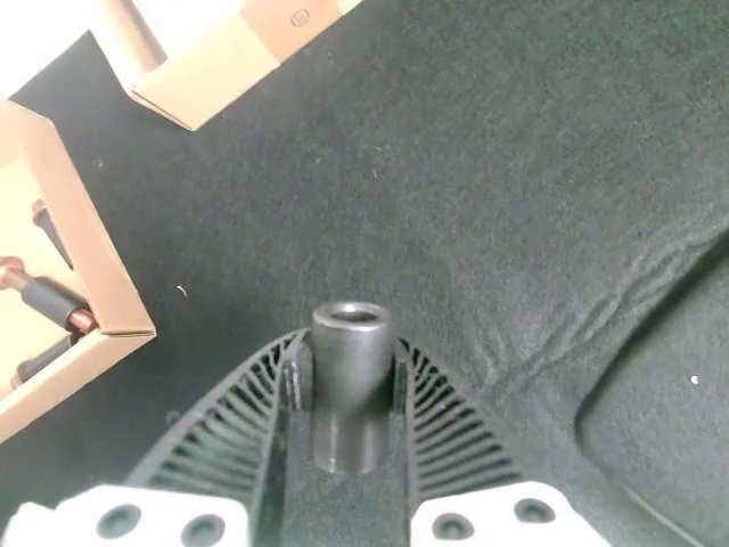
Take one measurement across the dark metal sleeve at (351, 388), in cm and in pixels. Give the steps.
Real size ≈ 1.8 cm
Edges: (313, 388), (392, 388)
Size in the image = 392 - 313 = 79 px
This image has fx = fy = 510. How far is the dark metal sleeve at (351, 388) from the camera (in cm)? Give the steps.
Depth = focal length · real size / size in the image = 510 · 1.8 / 79 = 11.6 cm
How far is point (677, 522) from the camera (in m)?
0.212
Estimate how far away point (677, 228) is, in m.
0.220
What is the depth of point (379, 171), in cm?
25.6
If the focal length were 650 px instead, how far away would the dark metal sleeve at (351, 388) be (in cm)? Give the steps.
Depth = focal length · real size / size in the image = 650 · 1.8 / 79 = 14.8 cm
